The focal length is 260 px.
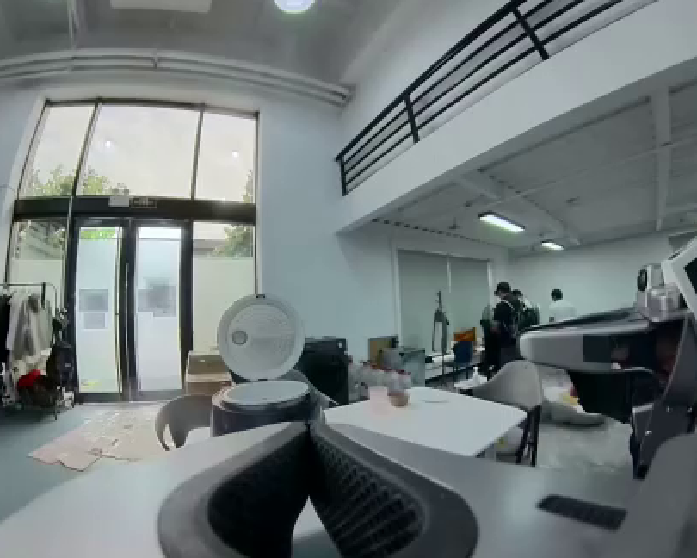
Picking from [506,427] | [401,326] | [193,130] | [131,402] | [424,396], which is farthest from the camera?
[401,326]

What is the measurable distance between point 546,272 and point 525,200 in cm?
424.1

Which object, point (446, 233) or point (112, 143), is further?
point (446, 233)

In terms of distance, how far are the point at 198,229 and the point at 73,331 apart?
3.064 metres

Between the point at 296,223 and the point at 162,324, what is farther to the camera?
the point at 296,223

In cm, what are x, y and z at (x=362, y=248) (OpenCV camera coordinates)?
(32.1, -69.3, 605.2)

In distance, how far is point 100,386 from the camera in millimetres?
3220

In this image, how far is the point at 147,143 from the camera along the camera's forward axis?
4116 millimetres

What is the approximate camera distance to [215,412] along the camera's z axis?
66.4 centimetres

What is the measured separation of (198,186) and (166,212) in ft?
2.803

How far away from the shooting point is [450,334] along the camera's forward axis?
7.533 metres

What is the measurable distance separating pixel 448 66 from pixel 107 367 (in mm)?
7535

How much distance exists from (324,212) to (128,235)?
398.9 cm

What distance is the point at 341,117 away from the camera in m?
6.163

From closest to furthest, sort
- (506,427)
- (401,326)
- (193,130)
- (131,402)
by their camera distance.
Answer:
1. (506,427)
2. (131,402)
3. (193,130)
4. (401,326)

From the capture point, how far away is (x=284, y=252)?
16.610 ft

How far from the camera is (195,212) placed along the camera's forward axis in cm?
447.8

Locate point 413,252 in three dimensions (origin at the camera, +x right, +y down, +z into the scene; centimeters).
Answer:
(176.9, -72.4, 711.5)

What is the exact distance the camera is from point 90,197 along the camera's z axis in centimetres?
339.2

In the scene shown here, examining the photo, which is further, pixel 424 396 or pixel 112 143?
pixel 112 143

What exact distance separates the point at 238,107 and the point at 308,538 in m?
7.016

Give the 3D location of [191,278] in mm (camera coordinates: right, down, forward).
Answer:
(-2900, -45, 4359)

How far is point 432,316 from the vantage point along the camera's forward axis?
7.246 meters
